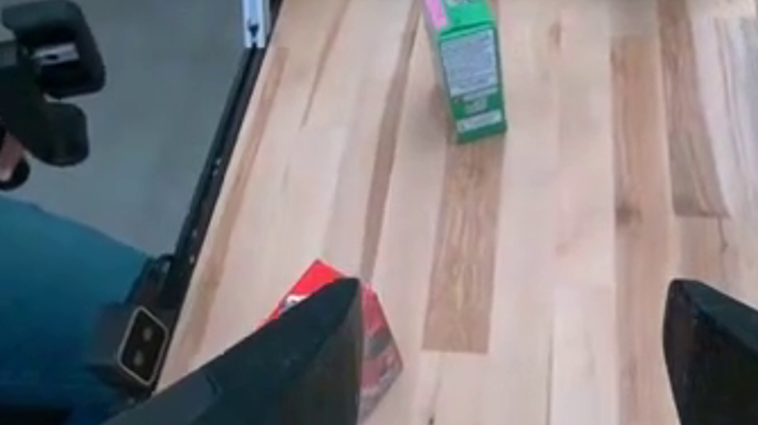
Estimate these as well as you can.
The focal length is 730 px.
> does the gripper's pointing line pass within 2.6 centimeters of the green cereal box at (458, 16)
Reply YES or NO.
YES
> Specify the displacement of the fingertips to the red box at (379, 371), resolved along the gripper's left-right, up-down and forward-back axes. I need it in centimeters.
left: 5.5 / down: 21.7 / forward: 29.9
> Along the approach direction, how far must the gripper still advance to reach the green cereal box at (458, 16) (centimeters)?
44.1
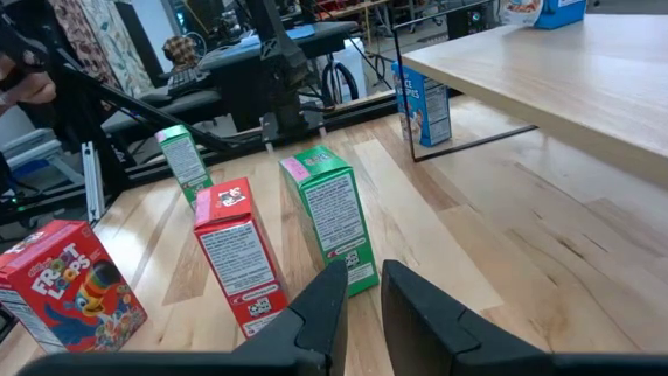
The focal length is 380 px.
> Specify the displacement of the fingertips to the red box at (53, 279), resolved along the gripper's left-right, up-down and forward-back axes. I need it in centimeters.
left: 23.3 / down: 10.0 / forward: 16.7
> Along the approach direction, how far must the gripper still advance to reach the green cereal box at (318, 174) (centimeters)?
18.4
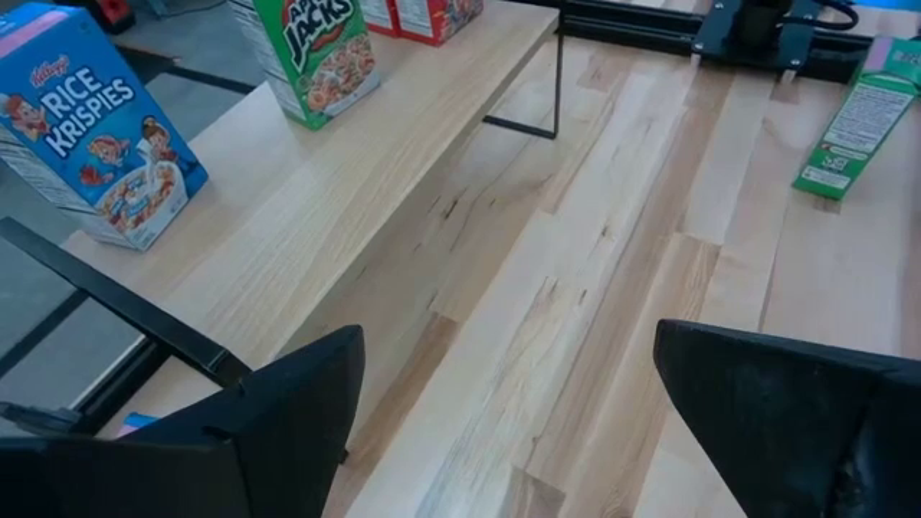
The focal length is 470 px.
> Specify the displacement of the fingertips to the blue box at (94, 146), resolved along the gripper's left-right, up-down and forward-back axes. I need it in centimeters.
left: 21.4 / up: 3.1 / forward: 16.3
> Along the approach direction, how far must the gripper still advance to reach the red cereal box at (429, 23) (centimeters)?
32.6
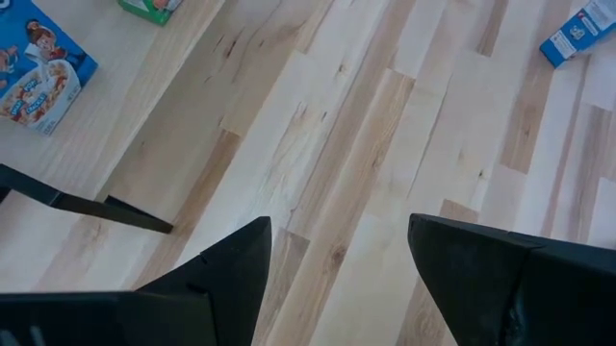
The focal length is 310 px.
> Specify the displacement of the fingertips to the green cereal box at (161, 13), resolved along the gripper's left-right, up-down and forward-back axes. I need it in centimeters.
left: 13.6 / up: 9.5 / forward: 19.2
> Along the approach direction, how far must the gripper still advance to reach the blue box at (48, 67) (centimeters)?
13.0
